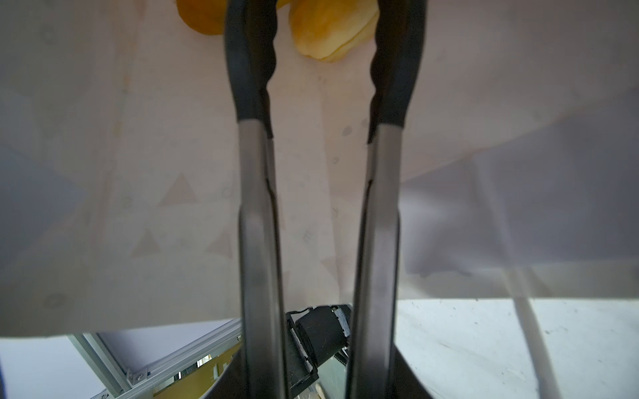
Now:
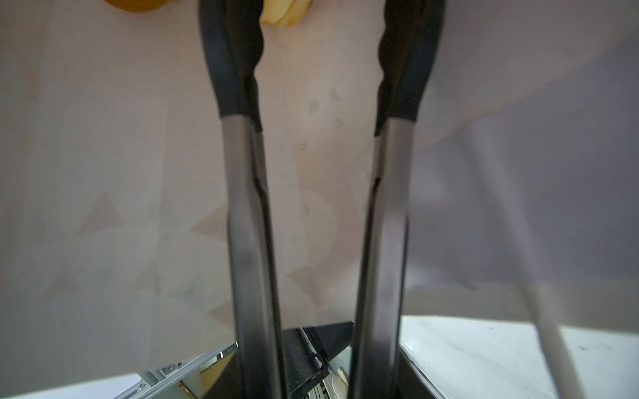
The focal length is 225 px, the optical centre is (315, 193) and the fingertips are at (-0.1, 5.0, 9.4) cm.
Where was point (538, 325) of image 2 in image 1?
[517, 306]
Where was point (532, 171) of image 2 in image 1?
[518, 189]
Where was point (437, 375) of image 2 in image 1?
[425, 375]
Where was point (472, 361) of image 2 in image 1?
[456, 357]
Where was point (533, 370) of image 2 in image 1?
[510, 356]
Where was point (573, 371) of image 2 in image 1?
[542, 350]
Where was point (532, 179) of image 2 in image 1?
[517, 194]
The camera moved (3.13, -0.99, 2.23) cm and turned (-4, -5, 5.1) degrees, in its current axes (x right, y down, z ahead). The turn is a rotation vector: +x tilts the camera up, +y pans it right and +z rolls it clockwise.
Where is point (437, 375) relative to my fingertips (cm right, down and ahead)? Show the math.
Same point in image 1: (425, 375)
Lens distortion: small
Without the rotation = (425, 375) rotated by (4, 5, -5.1) degrees = (459, 347)
Parallax in y = 347 - 375 = -28 px
Pixels from centre = 347 - 193 = 154 px
Depth = (focal length · move down - pixels from centre · move ahead) / parallax = (225 · (-0.99) - 154 · 2.23) / (-28) = (-222.75 - 343.42) / (-28) = -566.17 / (-28) = 20.2 cm
Right of the camera ≈ 11.0 cm
Down from the camera ≈ 15.4 cm
Offset = (right, down, depth) - fingertips = (11.0, 15.4, 20.2) - (-0.1, 5.0, 9.4) = (11.1, 10.4, 10.8) cm
If I closed now, would that point be between the fingertips? no
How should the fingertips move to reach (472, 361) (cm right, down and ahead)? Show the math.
Same point in image 1: (456, 357)
Lens distortion: small
Without the rotation = (456, 357) rotated by (4, 5, -5.1) degrees = (491, 329)
Parallax in y = 329 - 361 = -32 px
Pixels from centre = 329 - 193 = 136 px
Depth = (focal length · move down - pixels from centre · move ahead) / parallax = (225 · (-0.99) - 136 · 2.23) / (-32) = (-222.75 - 303.28) / (-32) = -526.03 / (-32) = 16.4 cm
Right of the camera ≈ 11.5 cm
Down from the camera ≈ 11.6 cm
Offset = (right, down, depth) - fingertips = (11.5, 11.6, 16.4) - (-0.1, 5.0, 9.4) = (11.6, 6.6, 7.0) cm
If I closed now, would that point be between the fingertips? no
